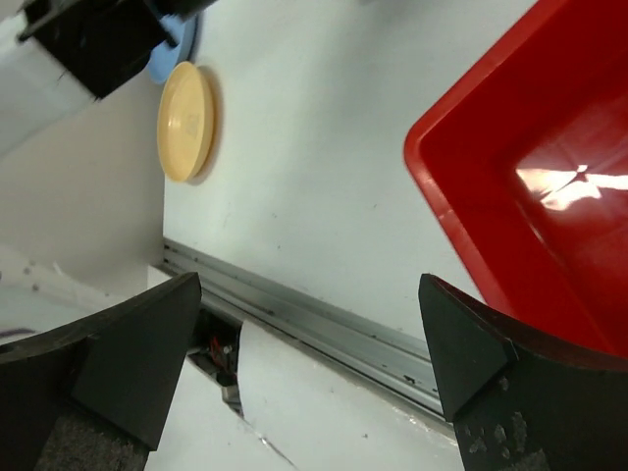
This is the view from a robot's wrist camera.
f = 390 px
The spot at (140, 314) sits 4.0 in from the camera.
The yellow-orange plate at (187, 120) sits 26.9 in from the camera.
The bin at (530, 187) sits 10.2 in from the camera.
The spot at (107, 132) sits 29.3 in from the camera.
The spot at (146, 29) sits 9.9 in from the camera.
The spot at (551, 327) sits 8.3 in from the camera.
